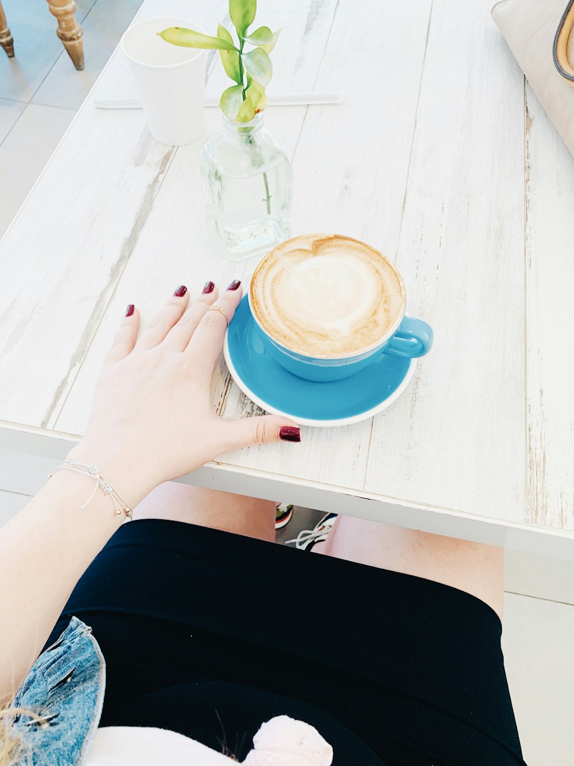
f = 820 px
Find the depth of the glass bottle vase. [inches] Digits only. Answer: 23.8
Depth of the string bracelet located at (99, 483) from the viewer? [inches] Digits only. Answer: 20.9
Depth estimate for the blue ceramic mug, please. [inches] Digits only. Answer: 20.8
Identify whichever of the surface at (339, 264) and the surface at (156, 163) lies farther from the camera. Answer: surface at (156, 163)
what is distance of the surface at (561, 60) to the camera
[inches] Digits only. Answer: 26.2
